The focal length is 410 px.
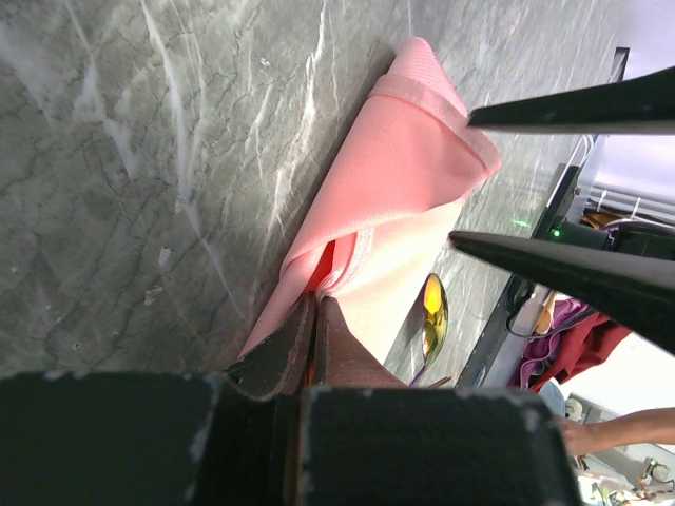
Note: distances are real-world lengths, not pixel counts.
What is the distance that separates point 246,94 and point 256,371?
0.069 m

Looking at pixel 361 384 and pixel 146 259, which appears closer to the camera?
pixel 361 384

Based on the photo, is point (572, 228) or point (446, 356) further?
point (572, 228)

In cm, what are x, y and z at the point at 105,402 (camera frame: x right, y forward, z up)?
(-1.8, 3.2, -1.2)

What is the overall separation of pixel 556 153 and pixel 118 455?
0.479 metres

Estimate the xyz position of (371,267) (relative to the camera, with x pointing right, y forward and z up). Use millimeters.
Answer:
(13, 155, -4)

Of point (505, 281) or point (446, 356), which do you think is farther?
point (505, 281)

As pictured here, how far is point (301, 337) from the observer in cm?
10.1

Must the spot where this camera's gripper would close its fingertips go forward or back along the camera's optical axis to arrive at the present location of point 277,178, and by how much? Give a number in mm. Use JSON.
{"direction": "back", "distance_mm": 25}

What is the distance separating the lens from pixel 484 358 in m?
0.467

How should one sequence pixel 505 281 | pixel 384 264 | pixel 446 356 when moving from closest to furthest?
1. pixel 384 264
2. pixel 446 356
3. pixel 505 281

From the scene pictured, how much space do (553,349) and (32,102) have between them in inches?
33.39

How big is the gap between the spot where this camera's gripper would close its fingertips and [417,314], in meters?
0.123

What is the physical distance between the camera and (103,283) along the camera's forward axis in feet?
0.304

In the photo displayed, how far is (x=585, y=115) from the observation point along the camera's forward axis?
9.6 centimetres

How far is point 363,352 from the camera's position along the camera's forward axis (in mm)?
92

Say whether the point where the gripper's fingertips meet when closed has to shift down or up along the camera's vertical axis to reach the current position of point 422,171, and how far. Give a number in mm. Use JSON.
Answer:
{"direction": "up", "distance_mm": 46}

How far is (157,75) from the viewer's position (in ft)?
0.284

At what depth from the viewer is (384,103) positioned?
0.444 ft

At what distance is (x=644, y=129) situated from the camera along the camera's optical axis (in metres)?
0.091

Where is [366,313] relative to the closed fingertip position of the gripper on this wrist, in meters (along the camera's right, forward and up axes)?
(0.018, 0.018, -0.006)

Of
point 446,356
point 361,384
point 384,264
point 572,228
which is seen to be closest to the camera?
point 361,384

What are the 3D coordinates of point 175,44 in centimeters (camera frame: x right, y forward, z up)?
(-3.4, 8.7, 4.5)

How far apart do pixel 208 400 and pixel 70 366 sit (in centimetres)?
7.8

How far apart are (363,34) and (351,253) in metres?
0.071

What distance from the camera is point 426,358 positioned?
24.9 centimetres

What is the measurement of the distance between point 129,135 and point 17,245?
0.030 m
